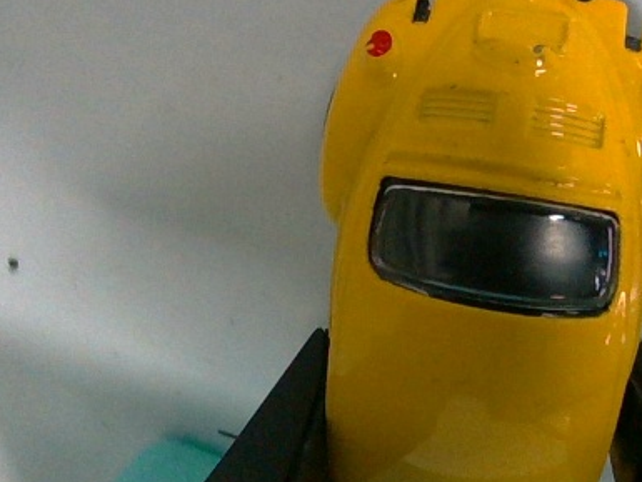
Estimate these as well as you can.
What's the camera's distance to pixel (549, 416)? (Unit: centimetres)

7.3 cm

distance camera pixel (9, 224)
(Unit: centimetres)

18.4 cm

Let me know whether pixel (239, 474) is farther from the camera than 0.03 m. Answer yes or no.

yes

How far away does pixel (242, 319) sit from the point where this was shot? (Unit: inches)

6.5 in

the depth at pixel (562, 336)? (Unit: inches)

2.7 in

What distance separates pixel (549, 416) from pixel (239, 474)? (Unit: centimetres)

3.4 cm

